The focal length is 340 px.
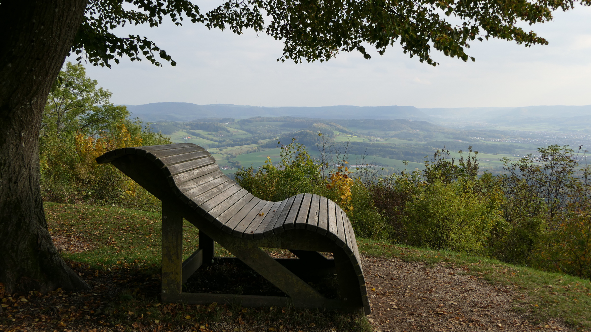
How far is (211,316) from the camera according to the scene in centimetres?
297

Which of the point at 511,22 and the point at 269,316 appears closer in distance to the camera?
the point at 269,316

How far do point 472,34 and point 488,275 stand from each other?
3375 millimetres

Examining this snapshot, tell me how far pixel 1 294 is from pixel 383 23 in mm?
5071

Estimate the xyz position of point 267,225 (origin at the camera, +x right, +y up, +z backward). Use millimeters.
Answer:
(-257, -546, -3102)

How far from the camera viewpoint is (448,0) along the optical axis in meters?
4.77

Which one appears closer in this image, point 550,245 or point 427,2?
point 427,2

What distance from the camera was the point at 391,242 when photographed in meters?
9.41

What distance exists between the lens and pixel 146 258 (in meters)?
4.68

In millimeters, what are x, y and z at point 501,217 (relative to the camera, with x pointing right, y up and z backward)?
(6851, -1717, -11203)

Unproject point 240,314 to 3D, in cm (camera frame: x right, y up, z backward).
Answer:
(-50, -135, -305)

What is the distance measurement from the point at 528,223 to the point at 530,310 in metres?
8.23

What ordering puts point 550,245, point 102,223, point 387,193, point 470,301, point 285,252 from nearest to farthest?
point 470,301
point 285,252
point 102,223
point 550,245
point 387,193

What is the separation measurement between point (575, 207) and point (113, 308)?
1095 centimetres

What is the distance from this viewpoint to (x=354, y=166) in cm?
1383

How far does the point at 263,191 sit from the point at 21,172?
27.2ft

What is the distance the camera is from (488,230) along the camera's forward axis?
10.2m

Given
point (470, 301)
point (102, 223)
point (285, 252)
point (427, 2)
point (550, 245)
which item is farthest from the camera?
point (550, 245)

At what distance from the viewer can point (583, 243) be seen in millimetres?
6742

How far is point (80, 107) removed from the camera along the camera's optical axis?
3372 cm

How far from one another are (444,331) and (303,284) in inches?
51.9

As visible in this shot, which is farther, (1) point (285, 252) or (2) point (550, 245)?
(2) point (550, 245)

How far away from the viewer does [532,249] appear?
1007 cm
